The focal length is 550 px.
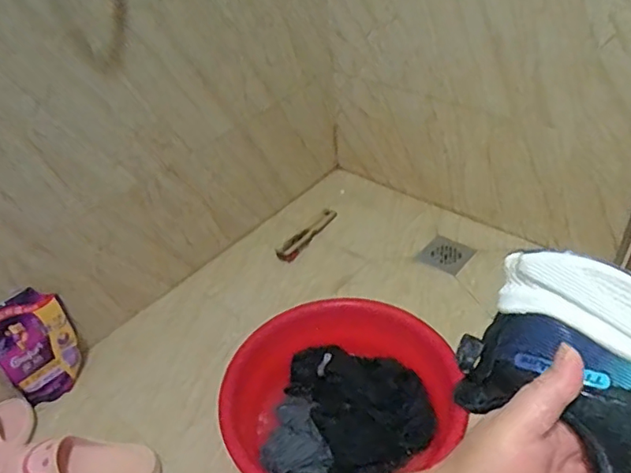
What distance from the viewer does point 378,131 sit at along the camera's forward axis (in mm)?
1364

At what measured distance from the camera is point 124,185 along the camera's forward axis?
1.060 meters

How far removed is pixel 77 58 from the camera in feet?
2.881

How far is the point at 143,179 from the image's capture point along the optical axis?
1.095 meters

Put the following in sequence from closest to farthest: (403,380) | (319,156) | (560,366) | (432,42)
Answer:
(560,366)
(403,380)
(432,42)
(319,156)

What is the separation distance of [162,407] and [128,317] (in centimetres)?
23.4

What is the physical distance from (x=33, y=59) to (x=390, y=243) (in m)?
0.791

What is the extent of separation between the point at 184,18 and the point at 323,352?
0.657 metres

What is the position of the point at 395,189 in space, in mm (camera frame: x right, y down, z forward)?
(205, -121, 1419)

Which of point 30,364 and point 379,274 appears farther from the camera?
point 379,274

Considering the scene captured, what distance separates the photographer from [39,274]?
986mm

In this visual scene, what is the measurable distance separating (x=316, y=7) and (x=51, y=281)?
77.3cm

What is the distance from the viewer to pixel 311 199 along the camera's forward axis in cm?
140.6

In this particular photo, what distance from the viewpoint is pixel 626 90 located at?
93.5 cm

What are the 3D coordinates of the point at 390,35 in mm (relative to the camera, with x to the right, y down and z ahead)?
(153, -414, 1135)

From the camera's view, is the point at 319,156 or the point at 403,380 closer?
the point at 403,380

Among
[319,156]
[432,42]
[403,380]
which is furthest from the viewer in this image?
[319,156]

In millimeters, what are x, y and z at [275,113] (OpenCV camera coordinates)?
(-95, -292, 1302)

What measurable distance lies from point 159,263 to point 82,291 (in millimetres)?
169

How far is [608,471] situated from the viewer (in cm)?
29.5

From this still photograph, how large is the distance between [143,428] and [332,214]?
644 millimetres

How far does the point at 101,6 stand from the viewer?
2.773 feet
